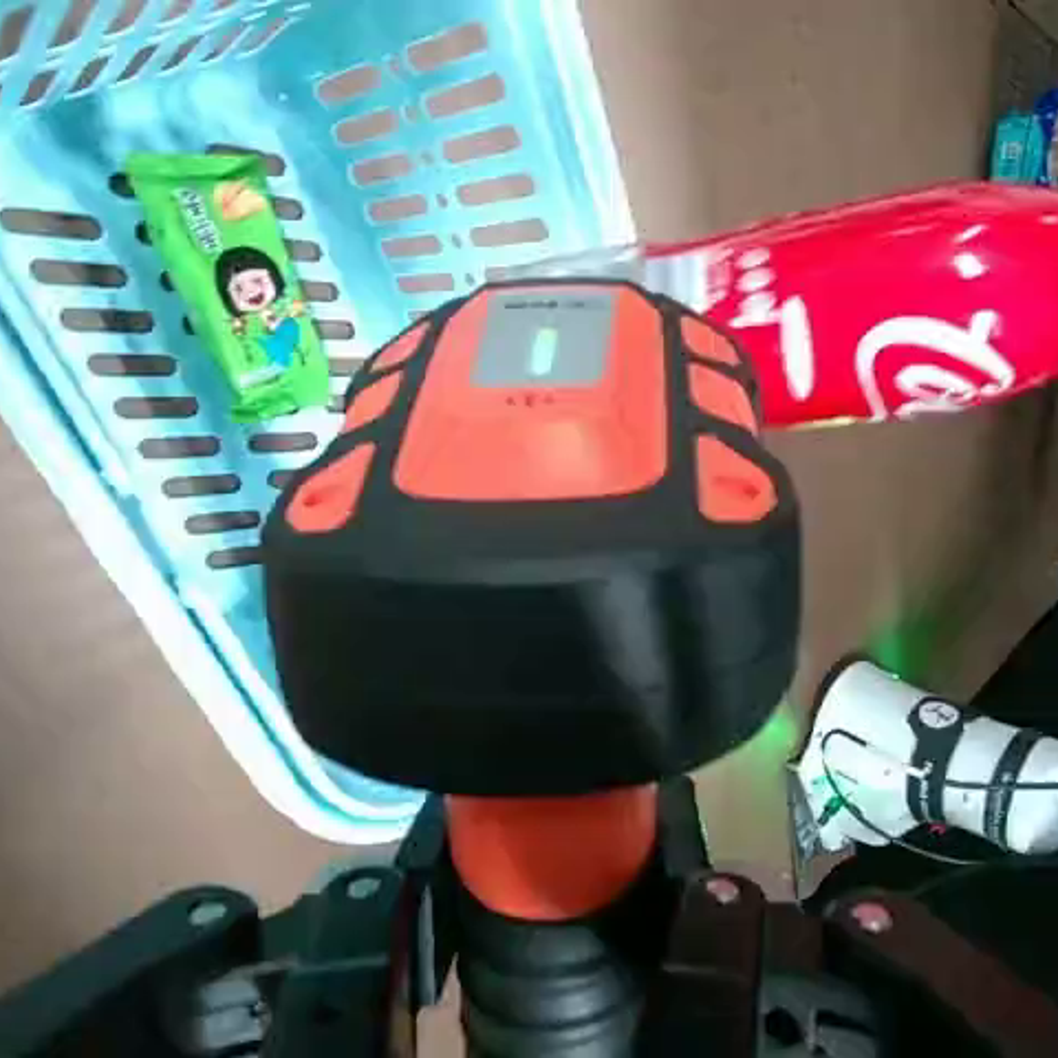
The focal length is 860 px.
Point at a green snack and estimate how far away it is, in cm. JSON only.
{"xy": [210, 221], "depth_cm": 38.3}
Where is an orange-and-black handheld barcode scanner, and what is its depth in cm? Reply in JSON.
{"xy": [534, 563], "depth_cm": 8.2}
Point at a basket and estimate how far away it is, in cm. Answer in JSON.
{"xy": [430, 137], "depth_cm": 38.5}
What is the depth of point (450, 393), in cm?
10.7
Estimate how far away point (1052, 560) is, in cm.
131.5
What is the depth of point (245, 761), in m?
0.302
